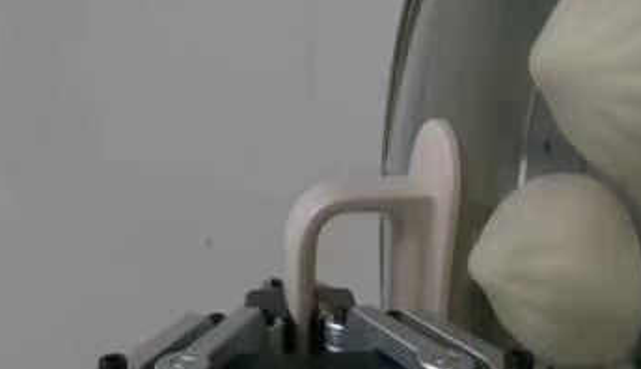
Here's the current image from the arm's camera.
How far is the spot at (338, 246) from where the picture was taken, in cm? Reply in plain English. The camera is 50.2 cm from the spot at (338, 246).
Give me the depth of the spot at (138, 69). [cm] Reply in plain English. Roughly 45.2 cm from the viewpoint.
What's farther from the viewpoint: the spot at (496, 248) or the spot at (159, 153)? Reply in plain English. The spot at (159, 153) is farther.
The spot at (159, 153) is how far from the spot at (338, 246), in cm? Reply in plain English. Roughly 16.1 cm.
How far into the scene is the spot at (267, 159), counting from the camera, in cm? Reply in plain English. Depth: 47.9 cm.
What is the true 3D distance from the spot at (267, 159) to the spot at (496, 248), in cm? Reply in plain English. Close to 25.2 cm.
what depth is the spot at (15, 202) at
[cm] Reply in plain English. It's about 45.8 cm away.
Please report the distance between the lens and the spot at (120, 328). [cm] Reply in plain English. The depth is 49.1 cm.
